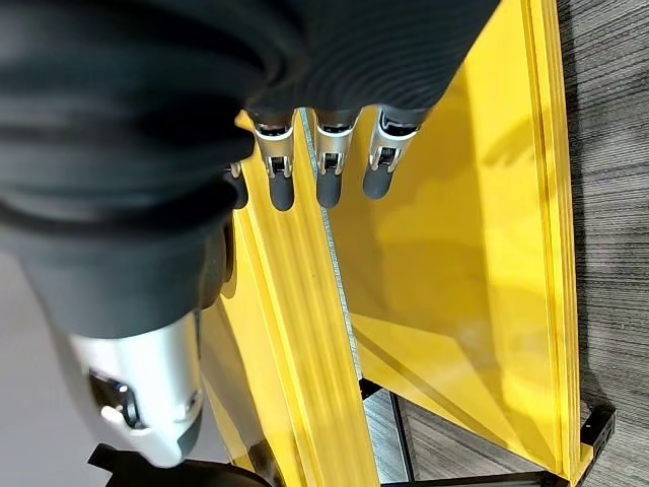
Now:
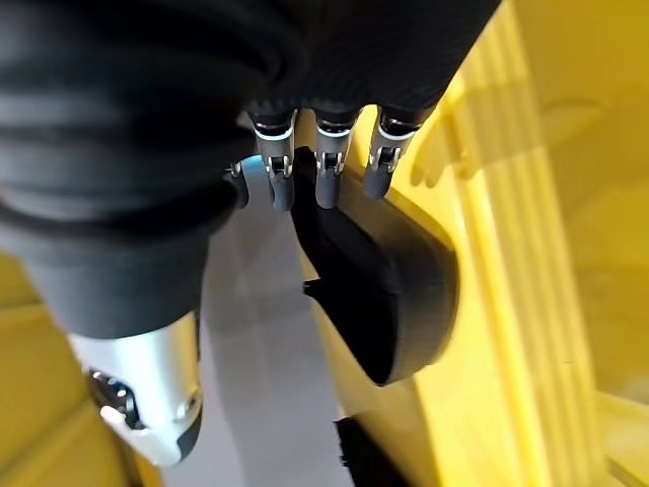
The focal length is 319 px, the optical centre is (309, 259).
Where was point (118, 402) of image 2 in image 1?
on the gripper
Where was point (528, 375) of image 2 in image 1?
[277, 284]
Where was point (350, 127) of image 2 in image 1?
on the gripper
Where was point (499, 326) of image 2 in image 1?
[255, 242]
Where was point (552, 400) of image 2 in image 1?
[301, 305]
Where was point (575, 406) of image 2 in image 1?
[323, 310]
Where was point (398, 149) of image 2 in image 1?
on the gripper
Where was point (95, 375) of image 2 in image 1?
on the gripper
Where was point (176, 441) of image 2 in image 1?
on the gripper
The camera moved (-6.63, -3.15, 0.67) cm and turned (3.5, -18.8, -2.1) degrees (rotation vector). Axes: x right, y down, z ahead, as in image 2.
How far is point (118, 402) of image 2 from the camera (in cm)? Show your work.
In image 1: it moves with the camera, so can't triangulate
Depth ≈ 7.5 cm
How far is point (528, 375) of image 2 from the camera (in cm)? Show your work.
In image 1: (277, 284)
Lens distortion: small
With the camera's turn undone = (277, 284) rotated by (-3.5, 18.8, 2.1) degrees = (382, 305)
Parallax in x = 382 - 528 = -146 px
Pixels from centre = 382 - 309 = 73 px
Depth = (focal length * move right - pixels from centre * move ahead) / parallax = (319 * (-6.63) - 73 * 0.67) / (-146) = (-2114.97 - 48.91) / (-146) = -2163.88 / (-146) = 14.8 cm
